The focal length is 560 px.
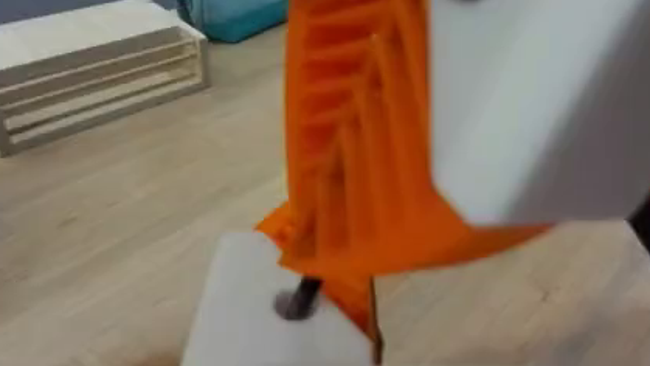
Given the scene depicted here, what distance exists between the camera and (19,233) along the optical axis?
38.8 centimetres

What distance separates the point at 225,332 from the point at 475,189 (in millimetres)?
94

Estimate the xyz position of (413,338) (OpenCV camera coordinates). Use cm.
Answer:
(5.3, 9.3, 33.8)

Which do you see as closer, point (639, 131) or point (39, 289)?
point (639, 131)

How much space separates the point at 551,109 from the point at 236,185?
14.91 inches

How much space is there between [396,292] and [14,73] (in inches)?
13.20

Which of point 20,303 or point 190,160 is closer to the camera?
point 20,303

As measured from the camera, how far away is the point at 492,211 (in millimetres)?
81

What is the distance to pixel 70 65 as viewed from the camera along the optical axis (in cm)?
47.7

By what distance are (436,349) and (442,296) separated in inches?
1.59

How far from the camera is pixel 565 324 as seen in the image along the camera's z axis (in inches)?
13.81

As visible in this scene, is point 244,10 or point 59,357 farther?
point 244,10

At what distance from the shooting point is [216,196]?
0.43m

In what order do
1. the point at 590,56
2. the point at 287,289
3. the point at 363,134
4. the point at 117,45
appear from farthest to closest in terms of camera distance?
the point at 117,45 > the point at 287,289 > the point at 363,134 > the point at 590,56

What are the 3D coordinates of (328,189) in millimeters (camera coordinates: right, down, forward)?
(1, 2, 131)

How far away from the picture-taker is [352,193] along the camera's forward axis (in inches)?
4.77

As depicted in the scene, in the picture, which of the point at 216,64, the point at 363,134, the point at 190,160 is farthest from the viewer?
the point at 216,64

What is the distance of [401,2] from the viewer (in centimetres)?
10.8

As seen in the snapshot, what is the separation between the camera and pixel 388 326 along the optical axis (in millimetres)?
344

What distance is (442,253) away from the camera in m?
0.10

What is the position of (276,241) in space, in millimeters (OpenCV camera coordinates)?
(-13, 16, 162)

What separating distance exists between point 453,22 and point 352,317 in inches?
3.74

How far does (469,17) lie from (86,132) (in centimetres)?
45.1
